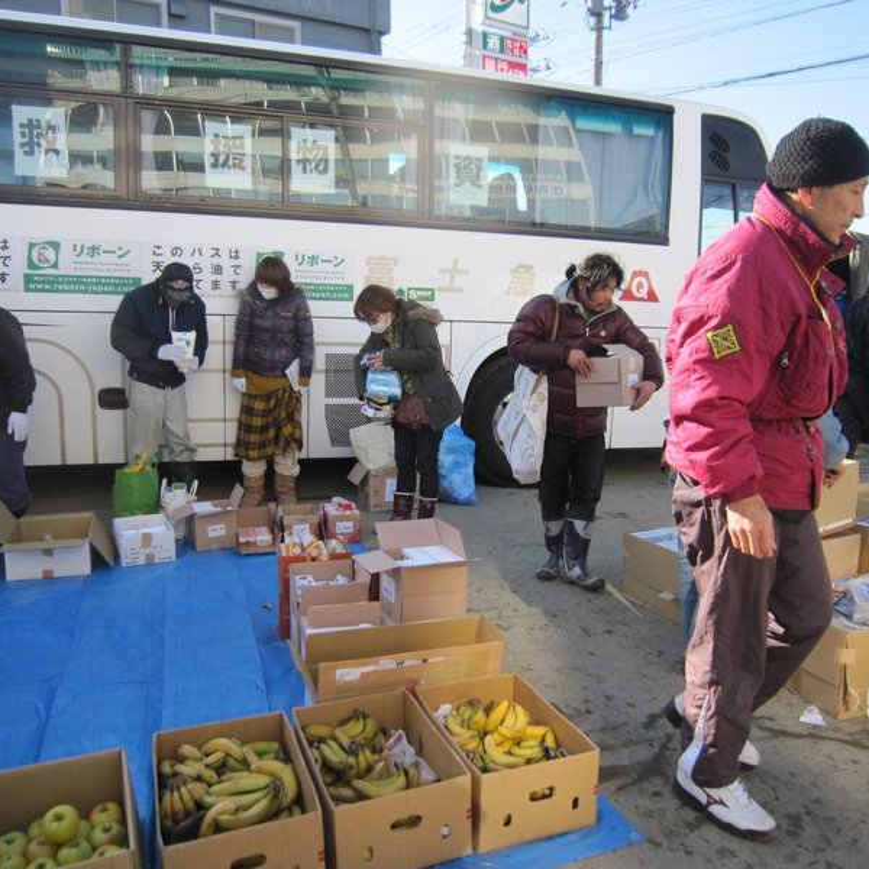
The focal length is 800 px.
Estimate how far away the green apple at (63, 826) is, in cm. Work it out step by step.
Edge pixels: (61, 804), (60, 845)
Physical span ≈ 10.4 cm
Apparent span = sqrt((61 - 60)^2 + (845 - 804)^2) = 41 px
Distance from the camera = focal length * physical span / apparent span = 800 * 10.4 / 41 = 202.9 cm
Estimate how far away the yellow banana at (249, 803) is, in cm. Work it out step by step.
Edge pixels: (216, 824), (281, 792)
Physical span ≈ 19.1 cm
Apparent span = sqrt((281 - 216)^2 + (824 - 792)^2) = 72 px
Distance from the camera = focal length * physical span / apparent span = 800 * 19.1 / 72 = 212.2 cm
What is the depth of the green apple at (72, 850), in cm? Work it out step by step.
Edge pixels: (56, 861), (93, 850)
Physical span ≈ 9.4 cm
Apparent span = sqrt((93 - 56)^2 + (861 - 850)^2) = 39 px
Distance from the camera = focal length * physical span / apparent span = 800 * 9.4 / 39 = 192.8 cm
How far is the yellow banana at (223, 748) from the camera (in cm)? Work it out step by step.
Edge pixels: (201, 747), (242, 752)
Physical span ≈ 12.1 cm
Apparent span = sqrt((242 - 201)^2 + (752 - 747)^2) = 41 px
Distance from the camera = focal length * physical span / apparent span = 800 * 12.1 / 41 = 236.1 cm
